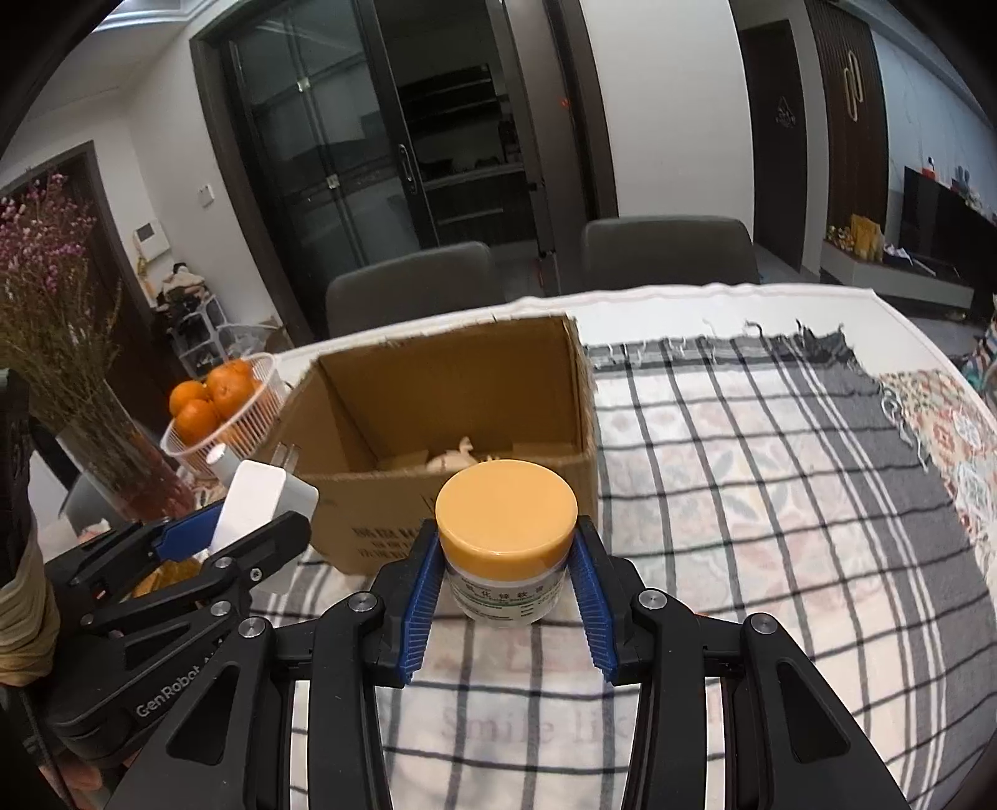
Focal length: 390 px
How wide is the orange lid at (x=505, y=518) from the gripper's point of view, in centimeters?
I'd estimate 3.7cm.

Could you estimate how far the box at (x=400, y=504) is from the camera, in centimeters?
Roughly 21.3cm from the viewpoint.

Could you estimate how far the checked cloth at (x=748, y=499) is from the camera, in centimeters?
29.2cm or so.

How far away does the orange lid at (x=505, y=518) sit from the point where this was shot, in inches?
Approximately 3.9in.

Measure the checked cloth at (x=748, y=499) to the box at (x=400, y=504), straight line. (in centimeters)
I get 29.2cm.

